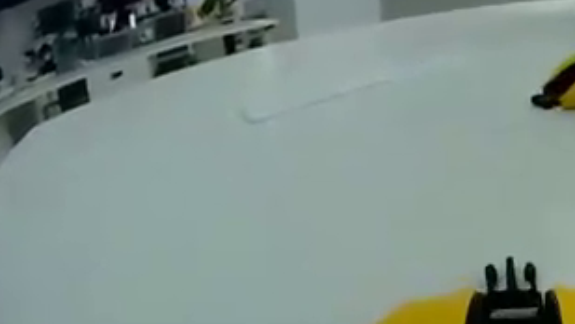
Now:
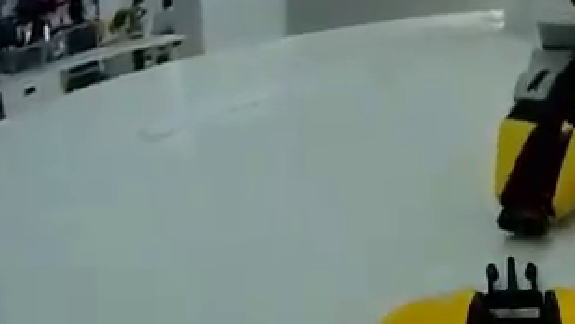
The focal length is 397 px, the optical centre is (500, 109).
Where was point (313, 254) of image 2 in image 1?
[449, 251]
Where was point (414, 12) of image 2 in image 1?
out of view
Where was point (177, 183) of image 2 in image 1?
[286, 170]
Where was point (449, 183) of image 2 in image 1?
out of view
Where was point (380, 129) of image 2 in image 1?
[504, 117]
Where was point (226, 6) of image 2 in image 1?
out of view
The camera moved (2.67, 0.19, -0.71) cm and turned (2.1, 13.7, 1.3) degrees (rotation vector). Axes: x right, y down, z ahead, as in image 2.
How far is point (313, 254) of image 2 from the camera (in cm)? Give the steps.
Match in image 1: (449, 251)
Lens distortion: too large to triangulate
Depth ≈ 15.6 cm
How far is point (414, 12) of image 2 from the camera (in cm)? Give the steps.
Match in image 1: out of view, so can't triangulate
Depth ≈ 307.9 cm
